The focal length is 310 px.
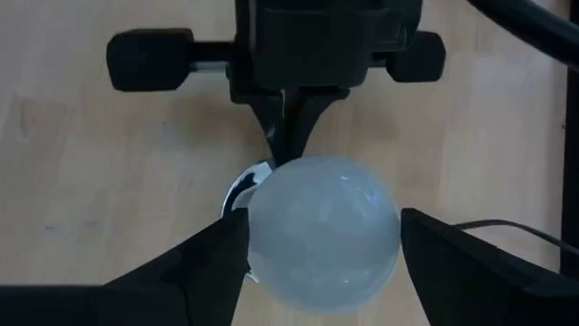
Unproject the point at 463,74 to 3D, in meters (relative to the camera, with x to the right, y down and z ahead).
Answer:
(0.160, -0.081, 0.282)

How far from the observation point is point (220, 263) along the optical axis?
7.8cm

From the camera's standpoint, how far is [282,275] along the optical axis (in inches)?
4.21

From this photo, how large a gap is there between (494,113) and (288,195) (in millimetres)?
263

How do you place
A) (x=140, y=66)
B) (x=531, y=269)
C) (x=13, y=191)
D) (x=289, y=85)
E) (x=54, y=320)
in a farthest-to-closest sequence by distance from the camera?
(x=13, y=191)
(x=140, y=66)
(x=289, y=85)
(x=531, y=269)
(x=54, y=320)

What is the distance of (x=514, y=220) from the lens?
0.27m

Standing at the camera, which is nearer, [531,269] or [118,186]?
[531,269]

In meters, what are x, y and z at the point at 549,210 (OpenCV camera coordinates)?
(0.239, 0.043, 0.279)

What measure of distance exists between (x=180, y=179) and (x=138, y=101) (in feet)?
0.23

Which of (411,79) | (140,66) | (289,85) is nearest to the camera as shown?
(289,85)

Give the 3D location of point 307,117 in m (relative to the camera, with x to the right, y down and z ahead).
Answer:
(0.011, -0.028, 0.192)

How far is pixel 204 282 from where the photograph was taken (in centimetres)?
6.8

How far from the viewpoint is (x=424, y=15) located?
0.928 ft

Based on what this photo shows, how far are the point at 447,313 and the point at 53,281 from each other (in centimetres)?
25.7

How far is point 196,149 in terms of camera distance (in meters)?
0.24

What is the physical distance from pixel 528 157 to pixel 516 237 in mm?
74

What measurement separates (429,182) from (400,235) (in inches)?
7.20

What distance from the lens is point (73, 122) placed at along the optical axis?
9.20 inches

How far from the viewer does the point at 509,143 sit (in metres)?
0.28

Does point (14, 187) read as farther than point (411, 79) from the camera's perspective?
Yes

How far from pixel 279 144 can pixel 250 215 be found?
3.76 inches

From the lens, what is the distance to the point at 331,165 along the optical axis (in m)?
0.11

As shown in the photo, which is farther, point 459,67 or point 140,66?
point 459,67
